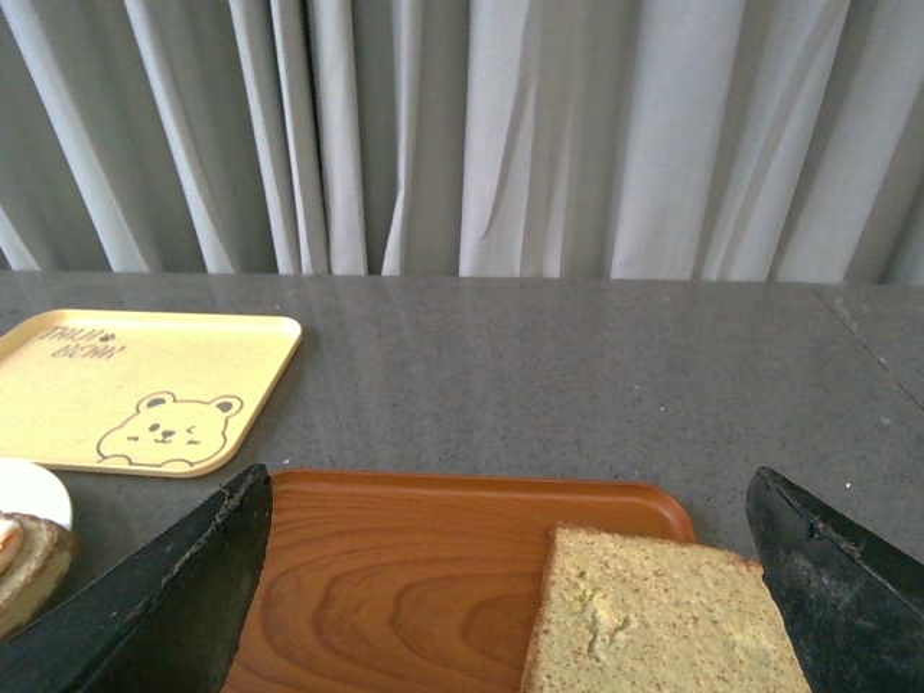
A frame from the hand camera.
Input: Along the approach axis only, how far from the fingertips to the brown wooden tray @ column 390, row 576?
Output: About 16.2 cm.
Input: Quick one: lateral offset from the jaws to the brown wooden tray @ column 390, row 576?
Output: 5.3 cm left.
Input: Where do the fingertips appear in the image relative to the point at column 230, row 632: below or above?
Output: Above.
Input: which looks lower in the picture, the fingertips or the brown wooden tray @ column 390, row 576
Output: The brown wooden tray @ column 390, row 576.
